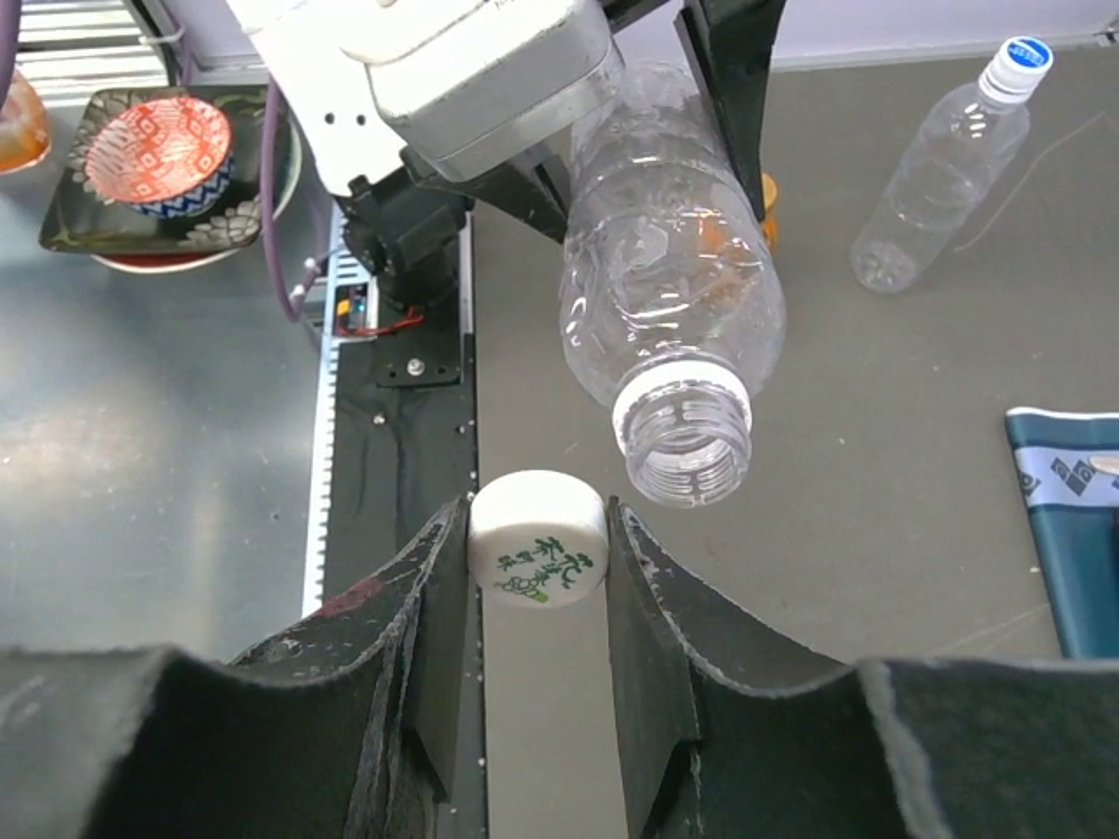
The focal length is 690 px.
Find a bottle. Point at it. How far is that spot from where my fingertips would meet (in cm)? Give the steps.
Where the fingertips would meet: at (542, 518), depth ~ 14.9 cm
Bottle: at (976, 126), depth ~ 43.7 cm
Ahead = object depth - fingertip depth = 43.7 - 14.9 = 28.8 cm
Right of the fingertips ~ 27.3 cm
Down from the fingertips ~ -21.3 cm
Distance = sqrt(ahead**2 + right**2 + down**2) = sqrt(28.8**2 + 27.3**2 + (-21.3)**2) = 45.0 cm
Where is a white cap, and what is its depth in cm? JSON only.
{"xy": [537, 549], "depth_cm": 13.2}
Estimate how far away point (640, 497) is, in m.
0.524
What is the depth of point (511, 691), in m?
0.472
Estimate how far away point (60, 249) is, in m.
0.568
